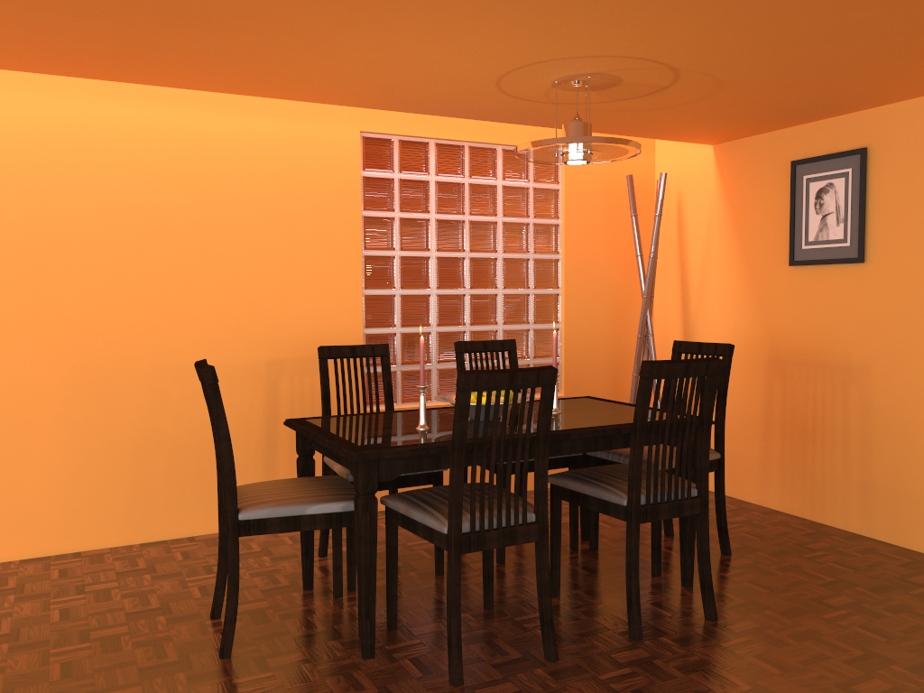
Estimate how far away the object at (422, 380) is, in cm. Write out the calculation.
Opposite edges: (421, 325), (421, 433)
Physical span ~ 33.0 cm
Span in pixels = 433 - 325 = 108 px
Focal length ~ 800 px
Depth = focal length * physical span / span in pixels = 800 * 33.0 / 108 = 244.4 cm
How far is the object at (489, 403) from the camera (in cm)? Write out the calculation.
Opposite edges: (435, 396), (538, 405)
Physical span ~ 34.2 cm
Span in pixels = sqrt((538 - 435)**2 + (405 - 396)**2) = 103 px
Depth = focal length * physical span / span in pixels = 800 * 34.2 / 103 = 265.6 cm
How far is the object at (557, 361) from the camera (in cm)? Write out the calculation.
Opposite edges: (555, 321), (555, 412)
Physical span ~ 31.6 cm
Span in pixels = 412 - 321 = 91 px
Depth = focal length * physical span / span in pixels = 800 * 31.6 / 91 = 277.8 cm
